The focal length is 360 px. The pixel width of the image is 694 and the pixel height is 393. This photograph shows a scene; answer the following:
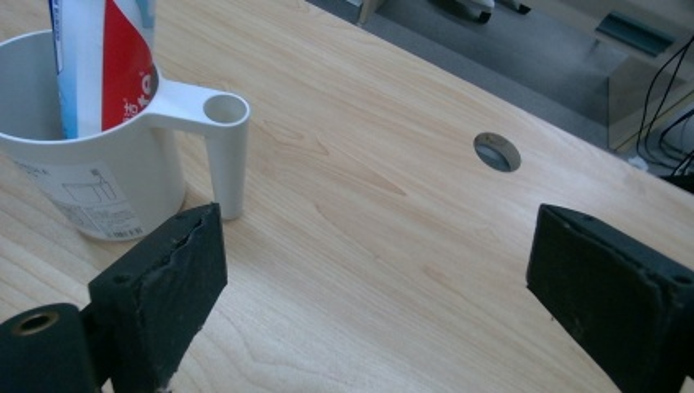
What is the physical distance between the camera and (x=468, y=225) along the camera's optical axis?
28.8 cm

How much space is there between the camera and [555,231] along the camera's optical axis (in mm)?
83

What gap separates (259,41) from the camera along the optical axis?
1.167 feet

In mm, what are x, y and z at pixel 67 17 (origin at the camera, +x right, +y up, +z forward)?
(-117, 75, 148)

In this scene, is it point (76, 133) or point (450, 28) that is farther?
point (450, 28)

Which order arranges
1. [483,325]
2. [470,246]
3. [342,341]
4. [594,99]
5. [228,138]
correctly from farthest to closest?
[594,99], [470,246], [483,325], [342,341], [228,138]

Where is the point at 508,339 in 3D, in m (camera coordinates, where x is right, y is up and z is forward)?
(0.111, -0.098, 0.242)

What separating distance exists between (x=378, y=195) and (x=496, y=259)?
0.341 feet

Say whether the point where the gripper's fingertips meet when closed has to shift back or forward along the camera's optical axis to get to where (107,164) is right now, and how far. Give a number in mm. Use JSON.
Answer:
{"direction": "forward", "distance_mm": 44}

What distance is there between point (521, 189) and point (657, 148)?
60.94 inches

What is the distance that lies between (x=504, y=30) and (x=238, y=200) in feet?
6.57

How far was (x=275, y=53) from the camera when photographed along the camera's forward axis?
352 millimetres

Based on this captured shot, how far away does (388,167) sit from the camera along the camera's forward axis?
302mm

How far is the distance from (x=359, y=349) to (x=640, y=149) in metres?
1.65

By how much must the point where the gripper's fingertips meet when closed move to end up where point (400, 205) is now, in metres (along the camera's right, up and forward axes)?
(0.034, -0.001, 0.171)

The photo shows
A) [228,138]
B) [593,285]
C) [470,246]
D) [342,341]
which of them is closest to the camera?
[593,285]

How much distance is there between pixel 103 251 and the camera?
215 mm

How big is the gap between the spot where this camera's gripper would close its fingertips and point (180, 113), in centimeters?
10.5

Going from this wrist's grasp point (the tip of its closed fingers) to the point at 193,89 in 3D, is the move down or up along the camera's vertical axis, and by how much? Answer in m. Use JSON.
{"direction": "up", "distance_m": 0.058}

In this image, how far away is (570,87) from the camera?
1647mm

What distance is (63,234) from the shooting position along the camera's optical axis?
0.21m

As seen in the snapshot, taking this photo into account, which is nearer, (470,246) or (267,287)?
(267,287)

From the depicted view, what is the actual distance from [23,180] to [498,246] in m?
0.34

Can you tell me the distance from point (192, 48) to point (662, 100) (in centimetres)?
164.7

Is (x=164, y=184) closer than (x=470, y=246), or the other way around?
(x=164, y=184)

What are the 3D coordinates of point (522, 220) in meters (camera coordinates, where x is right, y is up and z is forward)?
(0.152, -0.021, 0.304)

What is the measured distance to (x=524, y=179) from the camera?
33.3cm
